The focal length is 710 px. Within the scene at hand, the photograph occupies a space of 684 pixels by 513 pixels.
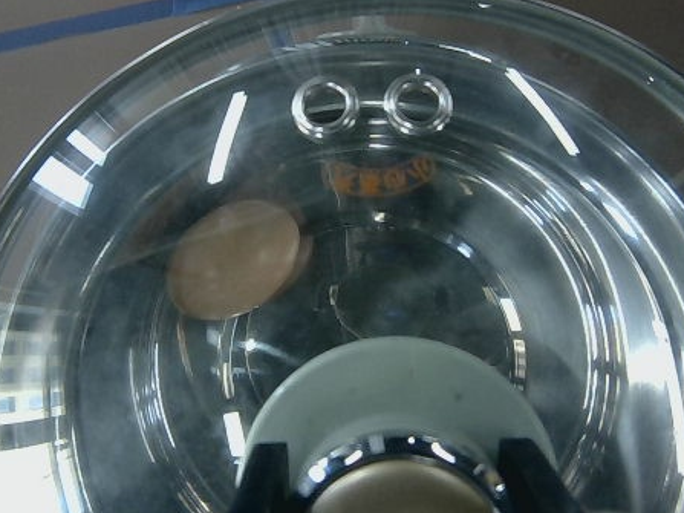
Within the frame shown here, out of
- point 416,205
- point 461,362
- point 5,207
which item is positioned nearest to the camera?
point 461,362

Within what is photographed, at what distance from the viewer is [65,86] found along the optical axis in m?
0.354

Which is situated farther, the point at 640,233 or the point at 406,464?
the point at 640,233

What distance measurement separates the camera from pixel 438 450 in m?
0.144

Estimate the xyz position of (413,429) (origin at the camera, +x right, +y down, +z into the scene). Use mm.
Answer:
(15, 35, 148)

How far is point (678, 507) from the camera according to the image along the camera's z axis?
0.727ft

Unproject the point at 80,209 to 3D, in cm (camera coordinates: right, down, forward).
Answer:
(-8.0, -1.5, 21.6)

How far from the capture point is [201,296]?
0.273 meters

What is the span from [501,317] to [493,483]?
144 mm

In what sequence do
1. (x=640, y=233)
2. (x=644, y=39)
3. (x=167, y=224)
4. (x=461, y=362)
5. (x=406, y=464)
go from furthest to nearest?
(x=644, y=39) > (x=167, y=224) > (x=640, y=233) > (x=461, y=362) > (x=406, y=464)

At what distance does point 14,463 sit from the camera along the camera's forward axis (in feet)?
0.697

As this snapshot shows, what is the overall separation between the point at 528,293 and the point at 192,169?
5.33 inches

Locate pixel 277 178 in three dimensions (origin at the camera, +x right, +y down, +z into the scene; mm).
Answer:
(-23, -28, 257)

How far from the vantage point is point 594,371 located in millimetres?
264

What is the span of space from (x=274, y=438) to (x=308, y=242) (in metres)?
0.130

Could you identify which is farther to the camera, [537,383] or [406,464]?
[537,383]

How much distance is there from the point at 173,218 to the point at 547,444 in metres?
0.149

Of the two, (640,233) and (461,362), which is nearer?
(461,362)

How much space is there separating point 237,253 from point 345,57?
0.310ft

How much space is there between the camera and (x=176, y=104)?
21.4 centimetres

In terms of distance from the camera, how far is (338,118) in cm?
23.6

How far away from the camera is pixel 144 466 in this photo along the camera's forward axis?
25.4 cm

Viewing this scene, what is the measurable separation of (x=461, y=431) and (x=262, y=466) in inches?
1.70
